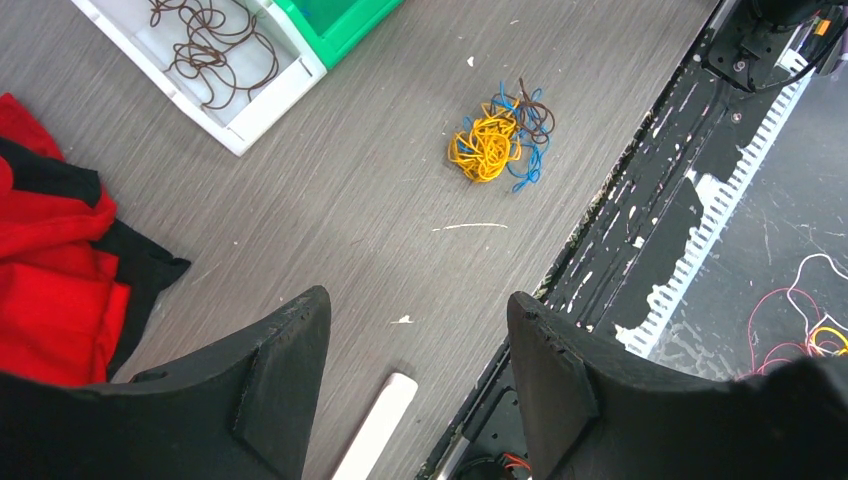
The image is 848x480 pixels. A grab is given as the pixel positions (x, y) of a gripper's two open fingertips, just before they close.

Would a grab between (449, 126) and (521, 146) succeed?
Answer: Yes

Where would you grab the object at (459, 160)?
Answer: [[470, 113], [516, 153]]

